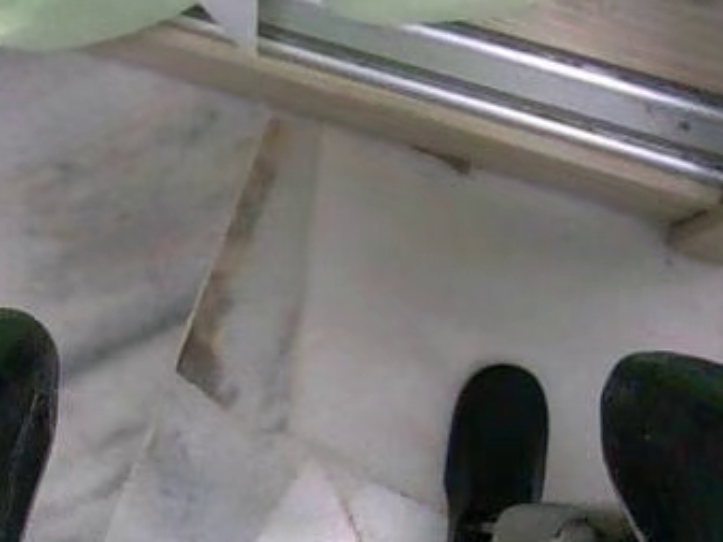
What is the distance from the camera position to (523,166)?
0.644m

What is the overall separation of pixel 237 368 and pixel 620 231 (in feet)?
0.981

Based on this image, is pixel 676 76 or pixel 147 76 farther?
pixel 147 76

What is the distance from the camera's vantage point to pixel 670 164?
60.1 centimetres

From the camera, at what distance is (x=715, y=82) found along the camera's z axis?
551 mm

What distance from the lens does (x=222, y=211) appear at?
67.0cm

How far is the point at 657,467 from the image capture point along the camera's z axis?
9.4 centimetres

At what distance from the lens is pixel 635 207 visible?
657 mm

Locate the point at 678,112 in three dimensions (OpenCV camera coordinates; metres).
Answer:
(0.193, -0.097, 0.564)

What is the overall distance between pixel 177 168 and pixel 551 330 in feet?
1.007

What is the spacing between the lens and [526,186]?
0.662m

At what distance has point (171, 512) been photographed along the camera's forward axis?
0.645 metres

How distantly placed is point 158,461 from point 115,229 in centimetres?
18.2

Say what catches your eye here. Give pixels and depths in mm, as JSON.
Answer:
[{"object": "sliding-door rail", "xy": [495, 110], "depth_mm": 608}]

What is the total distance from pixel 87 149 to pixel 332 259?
211 millimetres

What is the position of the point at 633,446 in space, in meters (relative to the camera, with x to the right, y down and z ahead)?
(0.030, 0.020, 0.100)

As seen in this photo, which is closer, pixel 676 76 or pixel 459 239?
pixel 676 76

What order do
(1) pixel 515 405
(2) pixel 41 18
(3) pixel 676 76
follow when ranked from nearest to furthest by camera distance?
1. (2) pixel 41 18
2. (3) pixel 676 76
3. (1) pixel 515 405
